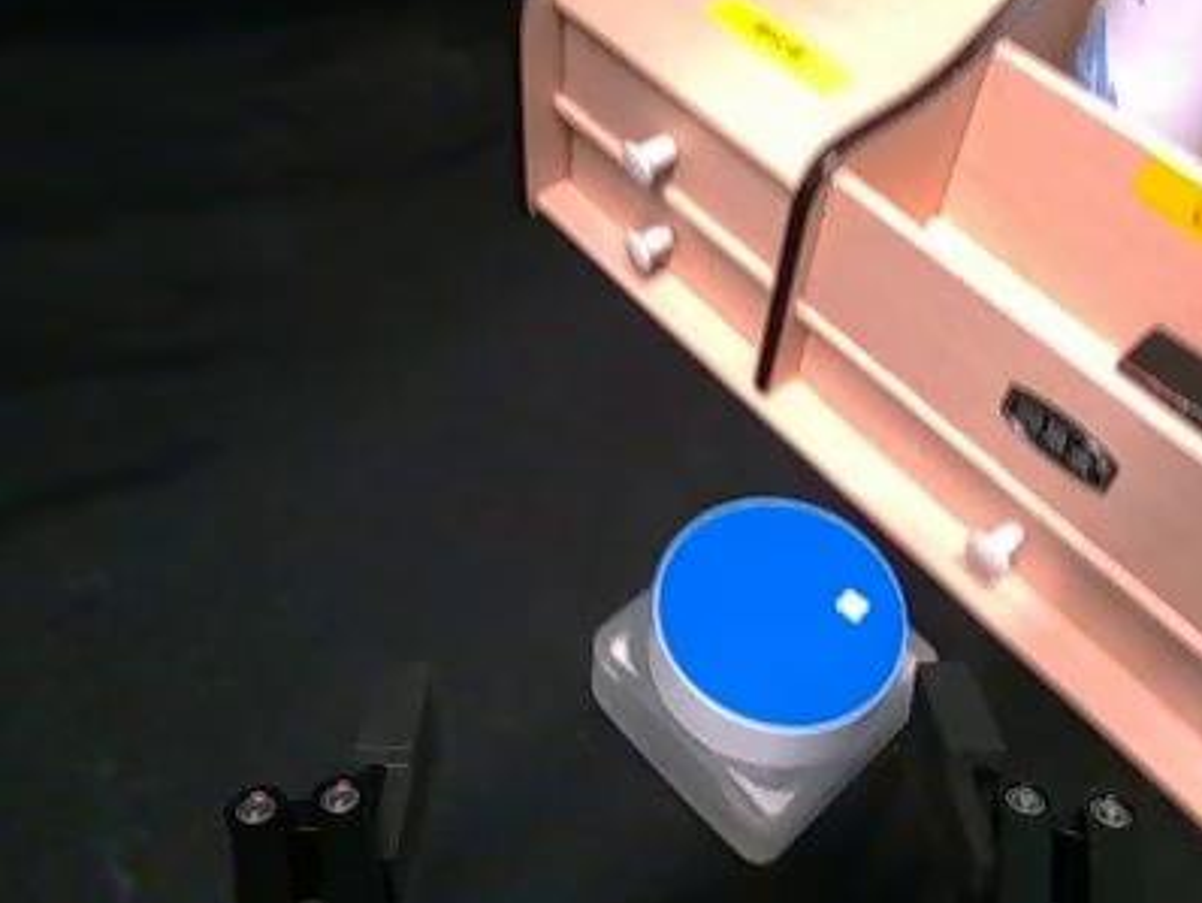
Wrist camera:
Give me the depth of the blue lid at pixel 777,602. Looks like 25.2cm.
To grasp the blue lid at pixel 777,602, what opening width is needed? 5.3cm wide.
